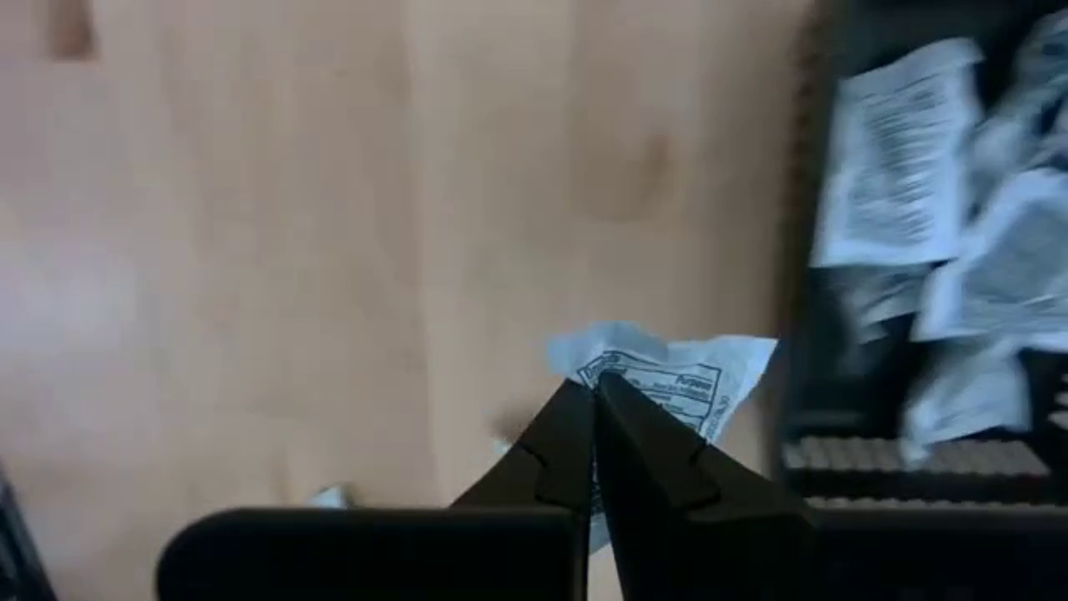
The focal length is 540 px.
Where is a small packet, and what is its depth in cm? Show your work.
Position in the image: (970, 399)
Edge pixels: (905, 413), (1023, 373)
Size in the image = sqrt((1023 - 905)^2 + (413 - 373)^2) = 125 px
Actual size: about 3.7 cm
Depth = focal length * actual size / size in the image = 540 * 3.7 / 125 = 16.0 cm
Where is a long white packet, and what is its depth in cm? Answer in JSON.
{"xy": [995, 292], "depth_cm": 14.3}
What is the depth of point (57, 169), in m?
0.17
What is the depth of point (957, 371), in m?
0.16
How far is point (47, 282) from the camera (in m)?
0.19
